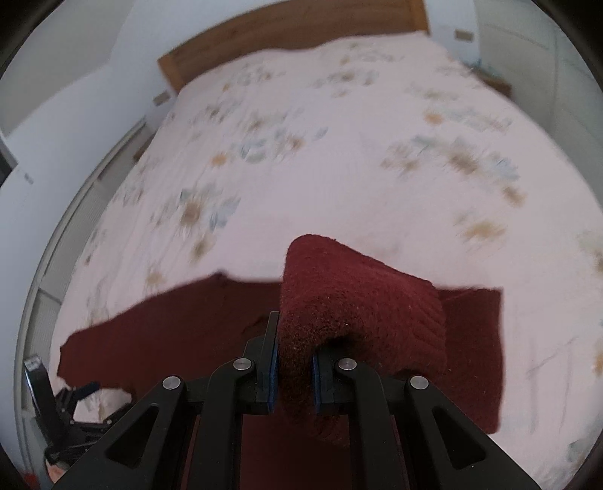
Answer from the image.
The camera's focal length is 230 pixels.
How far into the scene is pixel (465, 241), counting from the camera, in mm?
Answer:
It's roughly 260 mm from the lens.
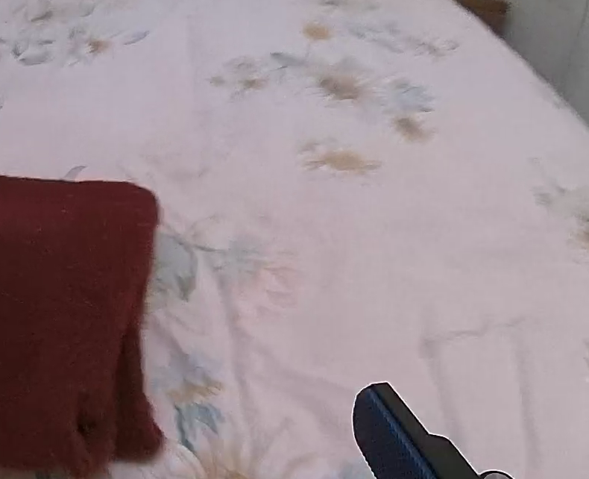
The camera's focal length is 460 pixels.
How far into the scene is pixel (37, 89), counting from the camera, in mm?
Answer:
It's roughly 516 mm from the lens.
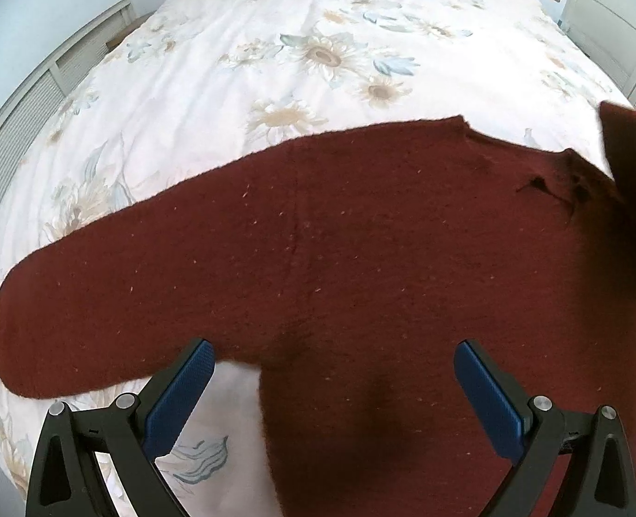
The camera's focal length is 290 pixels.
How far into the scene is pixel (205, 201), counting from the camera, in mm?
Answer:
It's roughly 231 mm from the lens.
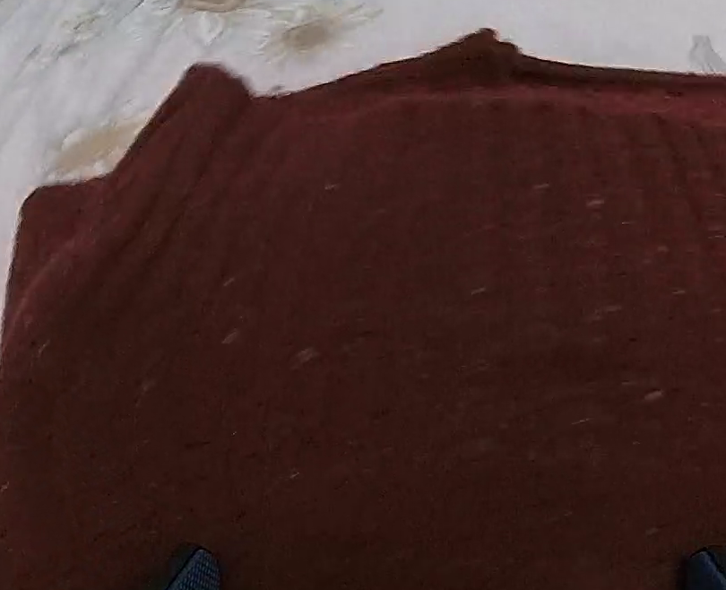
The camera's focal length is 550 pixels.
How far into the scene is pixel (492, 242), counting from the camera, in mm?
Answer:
It's roughly 135 mm from the lens.
